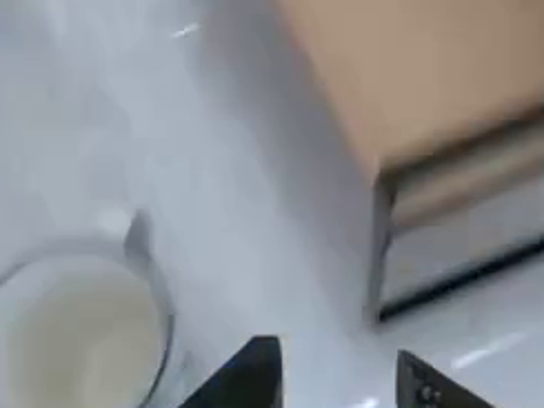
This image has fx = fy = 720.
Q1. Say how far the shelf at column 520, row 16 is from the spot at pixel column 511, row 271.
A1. I get 16.0 centimeters.

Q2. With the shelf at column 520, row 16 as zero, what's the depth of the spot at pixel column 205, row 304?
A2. My estimate is 12.1 centimeters.

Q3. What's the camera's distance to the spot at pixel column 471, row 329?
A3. The spot at pixel column 471, row 329 sits about 37.7 centimeters away.

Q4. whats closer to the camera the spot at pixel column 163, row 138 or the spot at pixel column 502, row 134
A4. Going with the spot at pixel column 502, row 134.

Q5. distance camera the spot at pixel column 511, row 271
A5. The camera is 38.8 centimeters from the spot at pixel column 511, row 271.

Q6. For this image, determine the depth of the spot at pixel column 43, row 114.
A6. I'd estimate 45.5 centimeters.

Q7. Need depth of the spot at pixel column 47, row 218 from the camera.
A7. That's 42.5 centimeters.

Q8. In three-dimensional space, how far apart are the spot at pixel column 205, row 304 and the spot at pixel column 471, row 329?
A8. It comes to 14.4 centimeters.

